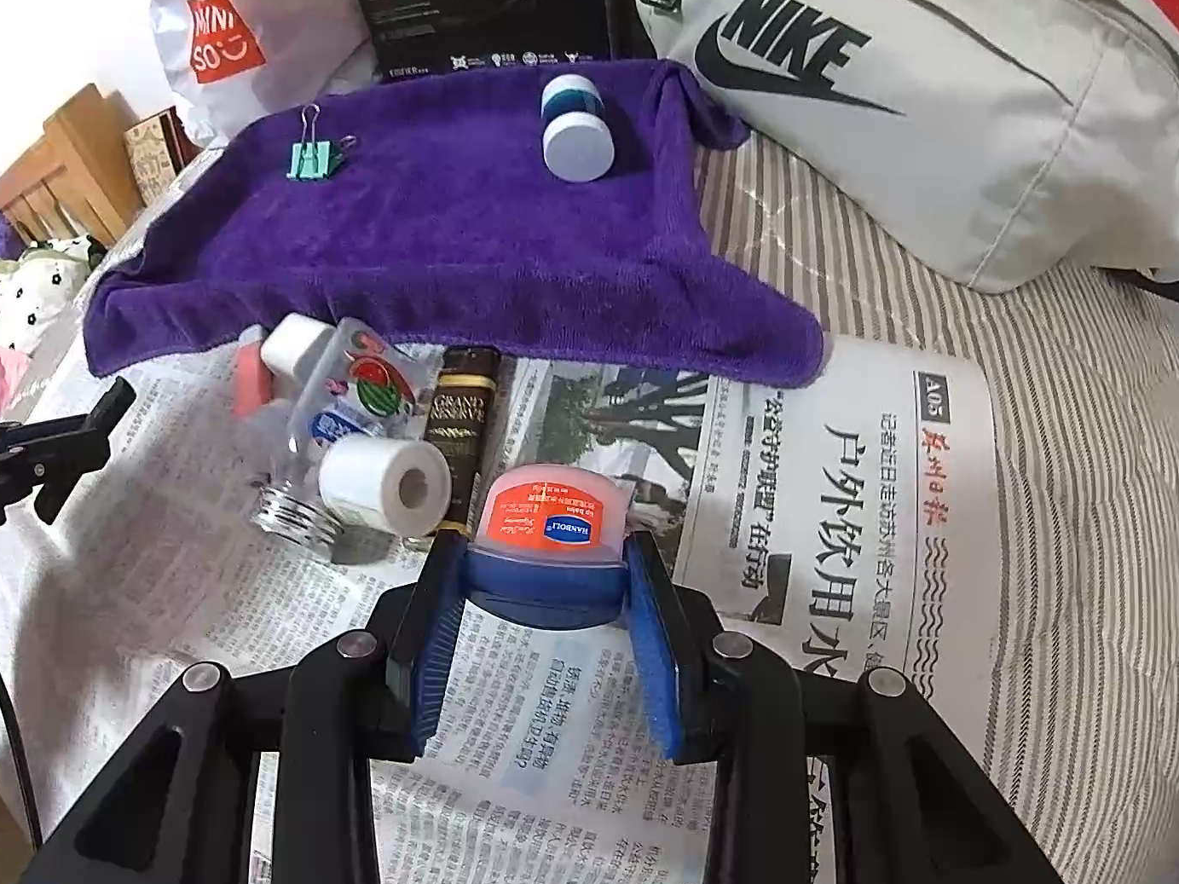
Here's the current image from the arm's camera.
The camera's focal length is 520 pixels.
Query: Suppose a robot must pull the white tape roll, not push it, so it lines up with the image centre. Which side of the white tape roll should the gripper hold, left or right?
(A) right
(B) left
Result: A
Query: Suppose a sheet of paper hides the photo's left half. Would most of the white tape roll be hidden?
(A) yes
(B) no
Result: A
